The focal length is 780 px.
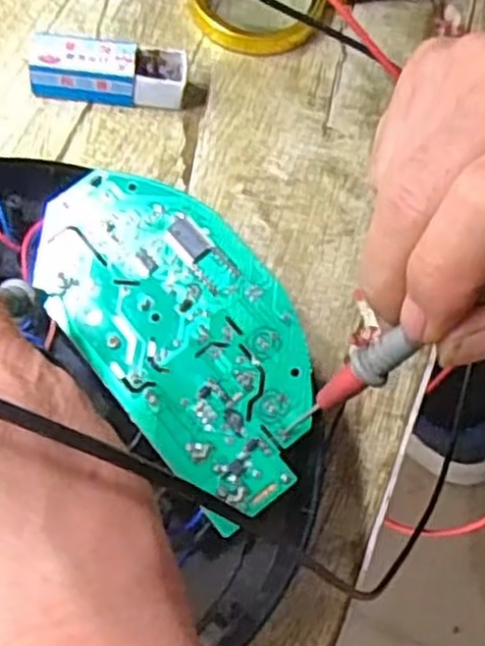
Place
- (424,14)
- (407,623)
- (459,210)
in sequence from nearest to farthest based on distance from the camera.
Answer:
(459,210) < (424,14) < (407,623)

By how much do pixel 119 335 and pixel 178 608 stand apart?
156 millimetres

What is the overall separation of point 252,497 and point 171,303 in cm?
7.8

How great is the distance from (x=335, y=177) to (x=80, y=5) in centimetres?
15.9

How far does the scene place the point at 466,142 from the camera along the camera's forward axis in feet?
0.70

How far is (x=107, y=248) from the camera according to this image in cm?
30.3

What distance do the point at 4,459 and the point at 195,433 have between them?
13.8 cm

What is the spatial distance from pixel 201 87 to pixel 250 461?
0.20 metres

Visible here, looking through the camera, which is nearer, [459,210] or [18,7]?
[459,210]

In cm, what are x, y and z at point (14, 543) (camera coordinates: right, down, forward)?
(-4.0, 3.9, 13.3)

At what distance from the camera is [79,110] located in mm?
375

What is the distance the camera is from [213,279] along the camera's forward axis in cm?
29.6

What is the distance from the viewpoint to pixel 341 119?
0.39m

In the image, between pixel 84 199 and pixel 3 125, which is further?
pixel 3 125

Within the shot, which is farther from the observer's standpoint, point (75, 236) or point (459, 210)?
point (75, 236)

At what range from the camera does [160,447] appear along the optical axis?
0.28 meters

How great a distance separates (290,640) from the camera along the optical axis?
28.8cm

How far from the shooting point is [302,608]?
29.3 centimetres

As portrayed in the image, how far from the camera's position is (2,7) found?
397 mm

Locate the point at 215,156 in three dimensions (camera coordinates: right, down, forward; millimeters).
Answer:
(-13, -78, 373)

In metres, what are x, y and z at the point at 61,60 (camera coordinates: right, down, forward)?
(-0.084, -0.121, 0.362)

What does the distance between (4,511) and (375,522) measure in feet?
0.67

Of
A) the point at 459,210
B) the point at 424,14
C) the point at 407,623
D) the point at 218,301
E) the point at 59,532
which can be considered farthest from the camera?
the point at 407,623
